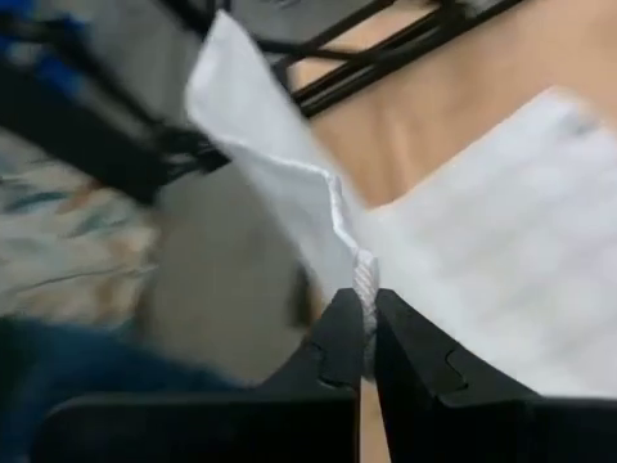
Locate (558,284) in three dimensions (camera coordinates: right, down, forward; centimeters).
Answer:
(31.0, 6.6, 49.5)

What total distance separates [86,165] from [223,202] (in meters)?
0.735

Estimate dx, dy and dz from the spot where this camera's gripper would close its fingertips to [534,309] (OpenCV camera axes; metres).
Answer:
(0.265, 0.078, 0.392)

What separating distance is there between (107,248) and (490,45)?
7.528 ft

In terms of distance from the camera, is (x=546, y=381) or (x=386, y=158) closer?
(x=546, y=381)

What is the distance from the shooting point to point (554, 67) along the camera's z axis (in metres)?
0.611

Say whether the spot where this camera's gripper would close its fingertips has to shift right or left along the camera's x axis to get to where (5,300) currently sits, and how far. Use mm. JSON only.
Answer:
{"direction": "left", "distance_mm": 1404}

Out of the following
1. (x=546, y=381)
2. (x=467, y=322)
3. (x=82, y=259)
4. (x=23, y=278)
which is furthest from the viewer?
(x=82, y=259)

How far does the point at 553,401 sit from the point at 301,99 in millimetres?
918

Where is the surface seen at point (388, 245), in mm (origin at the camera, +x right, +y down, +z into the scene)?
(127, 21, 646)

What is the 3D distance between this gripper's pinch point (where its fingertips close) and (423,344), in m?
0.035

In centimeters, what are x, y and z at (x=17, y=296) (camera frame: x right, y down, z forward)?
(-136.5, 30.5, 201.4)

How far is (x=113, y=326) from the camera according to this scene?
7.579 feet

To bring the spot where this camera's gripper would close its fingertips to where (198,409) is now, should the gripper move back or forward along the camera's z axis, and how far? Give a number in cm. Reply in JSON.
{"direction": "back", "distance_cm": 7.3}

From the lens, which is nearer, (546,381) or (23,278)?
(546,381)

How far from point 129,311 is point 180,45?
2.464 m

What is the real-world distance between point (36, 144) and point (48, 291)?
2.376 feet

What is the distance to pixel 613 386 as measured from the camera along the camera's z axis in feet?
1.401

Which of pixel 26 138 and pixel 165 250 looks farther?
pixel 165 250

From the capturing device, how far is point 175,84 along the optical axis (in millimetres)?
3501

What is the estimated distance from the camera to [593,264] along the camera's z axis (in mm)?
482

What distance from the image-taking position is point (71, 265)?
7.386 feet

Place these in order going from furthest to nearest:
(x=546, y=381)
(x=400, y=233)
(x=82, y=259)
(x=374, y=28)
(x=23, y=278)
(x=82, y=259)
(x=23, y=278)
(x=374, y=28)
(x=400, y=233)
(x=546, y=381)

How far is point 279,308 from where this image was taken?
6.137 ft

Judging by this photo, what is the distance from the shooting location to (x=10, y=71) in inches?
80.70

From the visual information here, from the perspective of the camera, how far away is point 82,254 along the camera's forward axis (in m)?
2.315

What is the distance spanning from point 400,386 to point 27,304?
239.7cm
